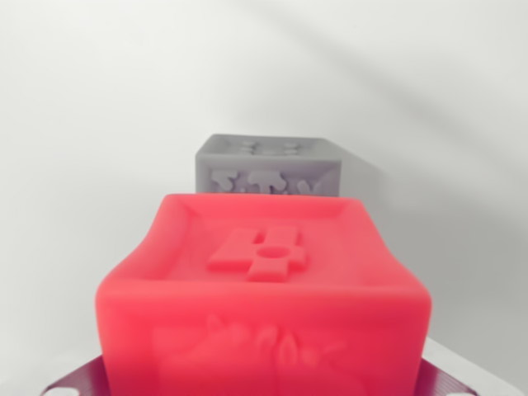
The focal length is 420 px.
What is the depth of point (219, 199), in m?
0.103
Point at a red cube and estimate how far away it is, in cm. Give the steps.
Location: (248, 294)
Edges: (97, 294), (428, 294)
Apparent size = 428 − 97 = 331 px
Real size ≈ 5.5 cm
Depth = focal length × real size ÷ apparent size = 420 × 5.5 ÷ 331 = 7.0 cm
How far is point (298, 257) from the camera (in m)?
0.081
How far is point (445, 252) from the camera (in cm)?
21.4
